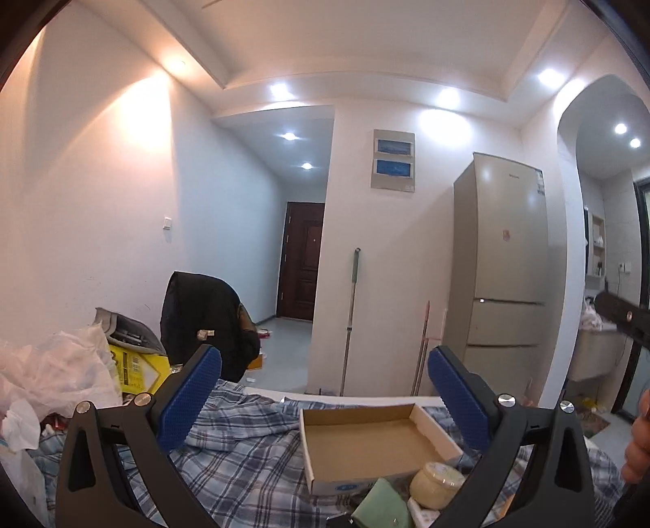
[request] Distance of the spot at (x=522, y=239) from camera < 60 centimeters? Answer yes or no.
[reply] no
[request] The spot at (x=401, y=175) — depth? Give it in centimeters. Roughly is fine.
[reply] 166 centimeters
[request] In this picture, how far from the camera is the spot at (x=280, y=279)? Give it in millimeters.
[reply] 4569 millimeters
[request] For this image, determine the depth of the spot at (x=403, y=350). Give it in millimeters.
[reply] 1634 millimeters
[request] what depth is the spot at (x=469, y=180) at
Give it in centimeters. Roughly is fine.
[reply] 122 centimeters
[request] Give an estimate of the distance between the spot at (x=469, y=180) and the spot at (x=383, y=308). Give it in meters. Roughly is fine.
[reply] 1.02 meters
